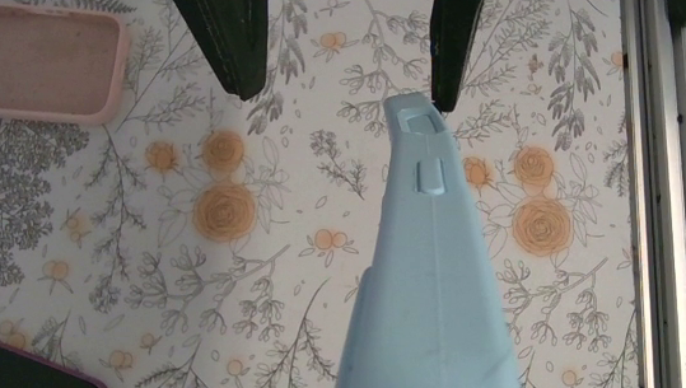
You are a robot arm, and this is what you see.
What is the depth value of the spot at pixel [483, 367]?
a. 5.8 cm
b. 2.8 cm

a

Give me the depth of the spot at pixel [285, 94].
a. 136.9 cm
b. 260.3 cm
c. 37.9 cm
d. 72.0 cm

c

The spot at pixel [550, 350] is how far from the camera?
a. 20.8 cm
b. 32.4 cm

b

